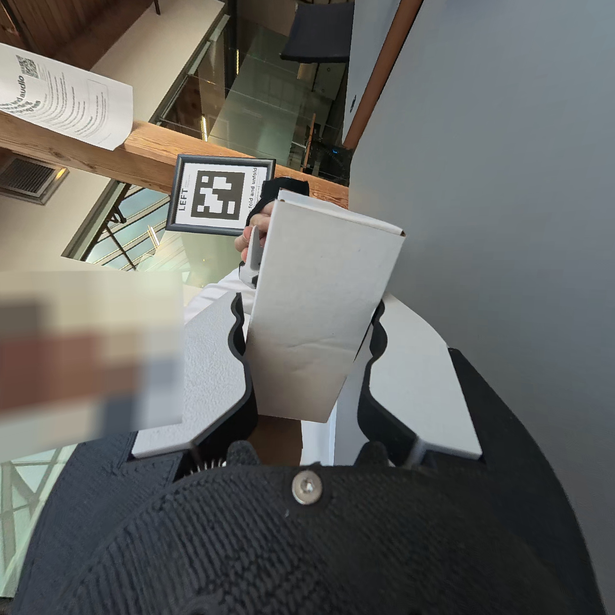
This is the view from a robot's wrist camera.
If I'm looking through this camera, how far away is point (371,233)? 10.0 cm
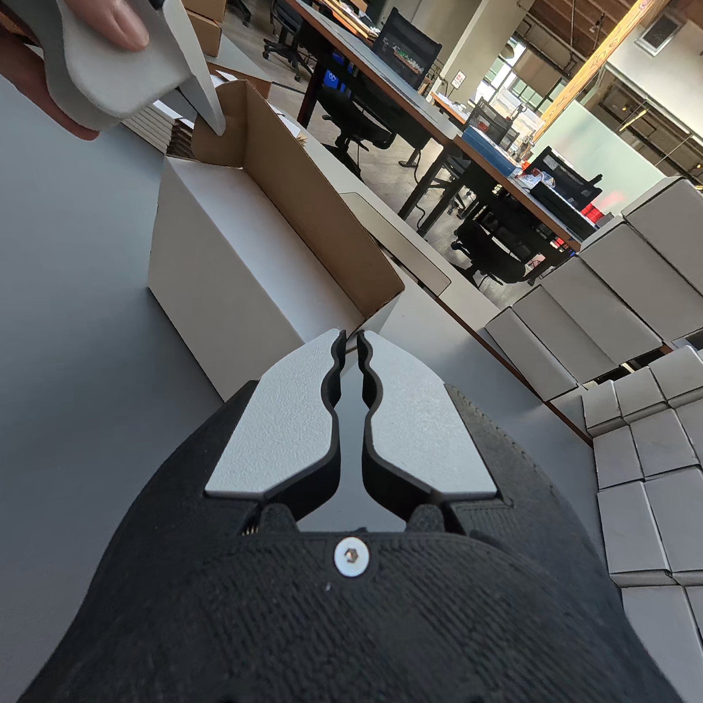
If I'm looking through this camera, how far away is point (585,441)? 46.0 cm
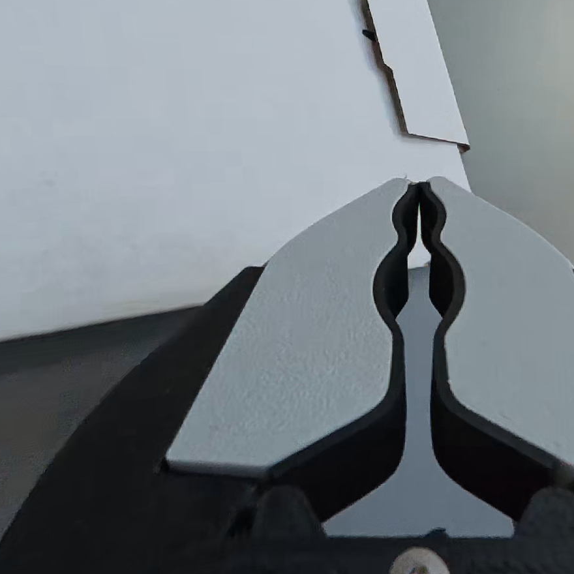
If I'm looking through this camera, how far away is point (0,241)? 15.8 cm
